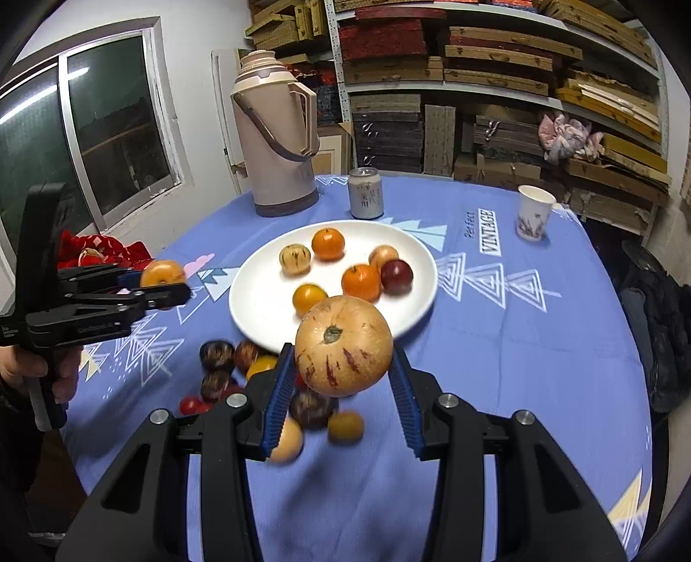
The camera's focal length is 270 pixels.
How far away from the viewer does the spot at pixel x=316, y=60 sit in mm?
Answer:
1343
Estimate depth: the spot at pixel x=448, y=289. Use mm.
Answer:
323
between the spot at pixel x=539, y=241 and the spot at pixel x=502, y=438 which is further from camera
Answer:
spot at pixel x=539, y=241
The spot at pixel x=280, y=110 — depth in mm?
Answer:
442
distance the spot at pixel x=280, y=110 and the spot at pixel x=440, y=266
Use mm.
Answer:
425
Give the depth of the spot at pixel x=440, y=266 relative to the camera. Use mm.
Answer:
361
Estimate the camera's range to the spot at pixel x=561, y=336. Use mm.
Answer:
228
